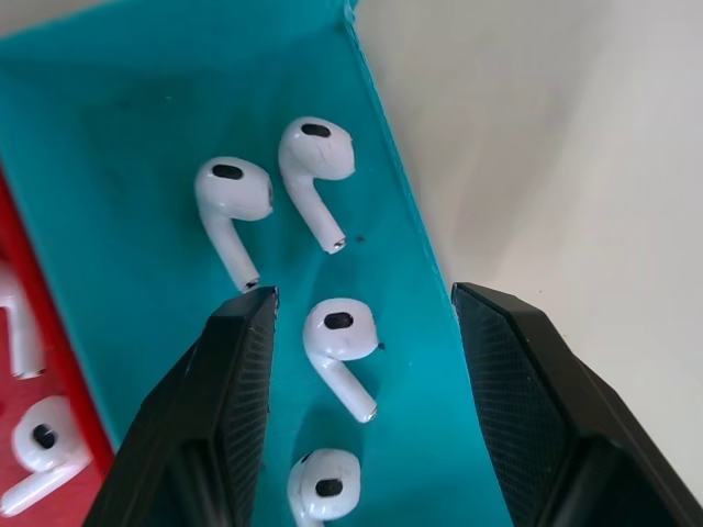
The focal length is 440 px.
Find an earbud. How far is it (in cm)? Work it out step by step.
Location: (233, 187)
Endpoints: (233, 158), (233, 281)
Apparent size = 281 - 158 = 123 px
Actual size ≈ 3.1 cm
Distance from the camera = focal length · actual size / apparent size = 440 · 3.1 / 123 = 11.1 cm
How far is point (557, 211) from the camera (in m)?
0.127
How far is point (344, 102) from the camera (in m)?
0.117
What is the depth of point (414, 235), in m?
0.119
